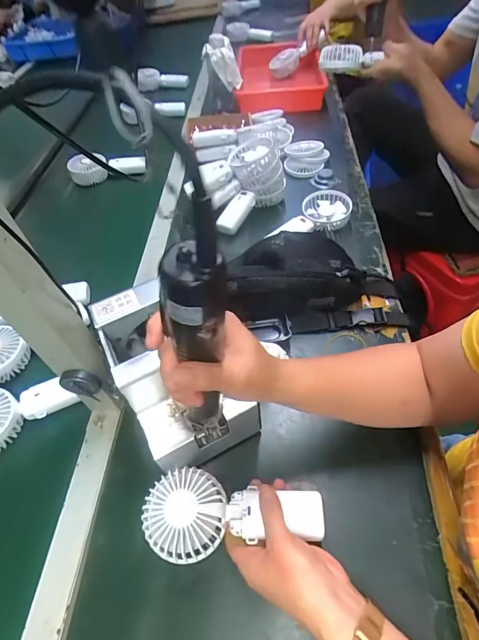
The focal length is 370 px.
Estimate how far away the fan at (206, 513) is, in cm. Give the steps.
Endpoints: (141, 525), (321, 495)
Actual size ≈ 18.7 cm
Apparent size = √((321 − 141)² + (525 − 495)²) = 182 px
Distance from the camera = focal length × actual size ÷ apparent size = 370 × 18.7 ÷ 182 = 38.0 cm
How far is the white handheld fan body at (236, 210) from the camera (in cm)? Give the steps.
Endpoints: (250, 191), (222, 233)
Actual size ≈ 9.6 cm
Apparent size = √((250 − 222)² + (233 − 191)²) = 50 px
Distance from the camera = focal length × actual size ÷ apparent size = 370 × 9.6 ÷ 50 = 71.0 cm
